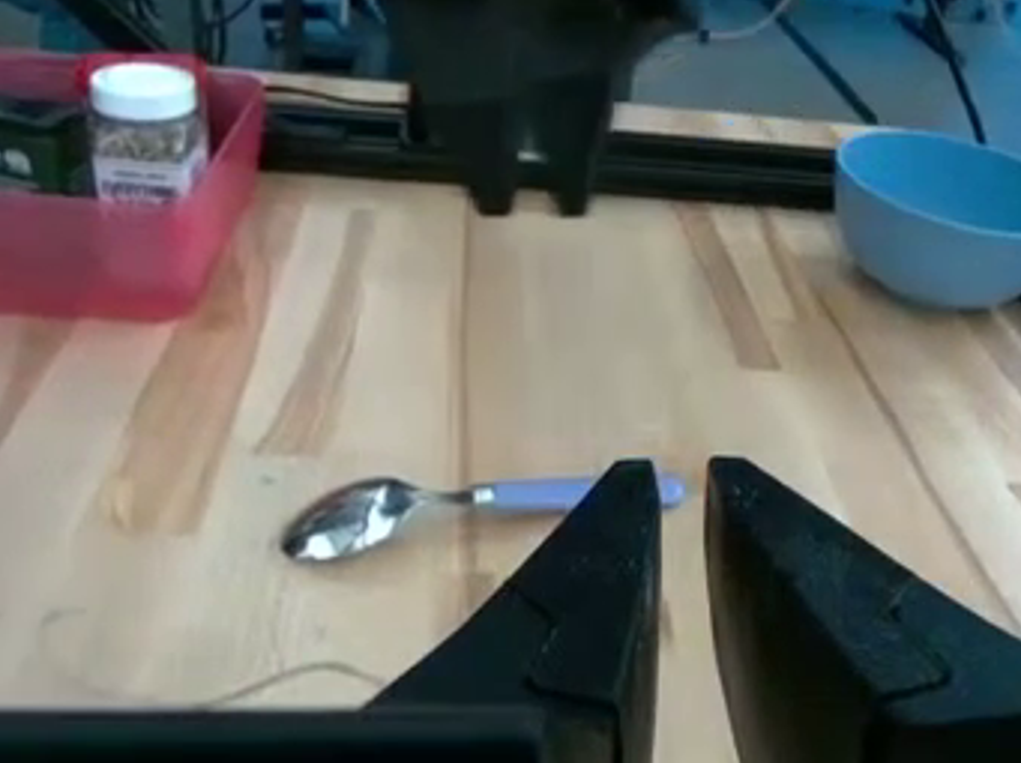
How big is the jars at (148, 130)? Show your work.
True size ≈ 6.3 cm
Edges: (148, 64), (148, 198)
Size in pixels = 198 - 64 = 134 px
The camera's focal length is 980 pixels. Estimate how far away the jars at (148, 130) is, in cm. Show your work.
Distance from the camera = focal length * true size / size in pixels = 980 * 6.3 / 134 = 46.1 cm
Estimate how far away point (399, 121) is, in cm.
68.1
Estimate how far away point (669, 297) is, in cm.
56.3
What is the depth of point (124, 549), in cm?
35.4
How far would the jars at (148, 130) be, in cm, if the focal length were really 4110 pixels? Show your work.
Distance from the camera = focal length * true size / size in pixels = 4110 * 6.3 / 134 = 193.2 cm
